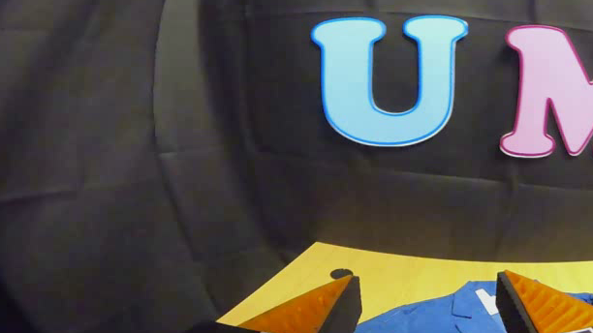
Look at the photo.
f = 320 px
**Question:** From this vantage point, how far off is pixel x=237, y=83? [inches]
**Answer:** ~31in.

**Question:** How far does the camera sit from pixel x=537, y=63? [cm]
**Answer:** ~42cm.

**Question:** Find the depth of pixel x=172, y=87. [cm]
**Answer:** ~79cm.

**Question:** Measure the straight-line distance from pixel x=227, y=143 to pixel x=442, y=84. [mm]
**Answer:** ~585mm.

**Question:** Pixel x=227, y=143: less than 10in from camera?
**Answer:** No.

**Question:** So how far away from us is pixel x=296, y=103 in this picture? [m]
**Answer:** ~0.72m.

